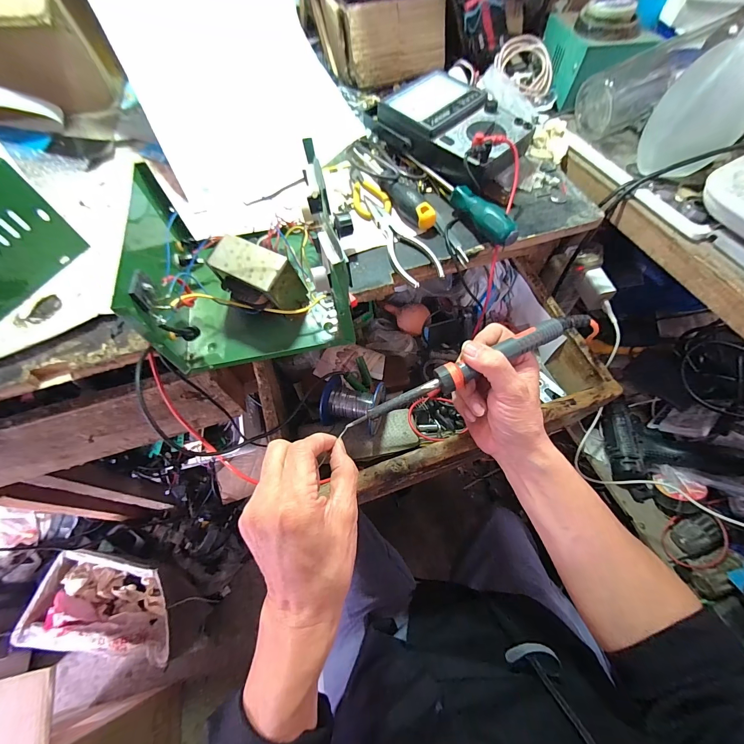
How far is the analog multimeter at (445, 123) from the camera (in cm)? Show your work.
Edge pixels: (383, 98), (511, 164)
Actual size ≈ 18.1 cm
Size in pixels = √((511 - 383)² + (164 - 98)²) = 144 px
Focal length ≈ 340 px
Distance from the camera = focal length × actual size / size in pixels = 340 × 18.1 / 144 = 42.7 cm
